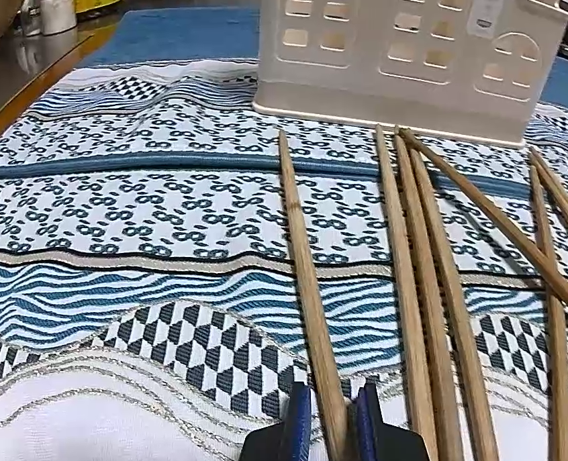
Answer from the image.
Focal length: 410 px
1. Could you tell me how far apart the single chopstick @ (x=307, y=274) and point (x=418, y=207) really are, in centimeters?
approx. 6.8 centimeters
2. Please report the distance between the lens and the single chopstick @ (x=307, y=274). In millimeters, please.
approx. 159 millimeters
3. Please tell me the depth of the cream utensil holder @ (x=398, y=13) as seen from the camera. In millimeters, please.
approx. 206 millimeters
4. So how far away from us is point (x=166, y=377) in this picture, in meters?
approx. 0.129 meters
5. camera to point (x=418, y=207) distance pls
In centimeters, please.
approx. 18.9 centimeters
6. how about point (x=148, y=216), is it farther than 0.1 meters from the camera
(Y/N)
Y
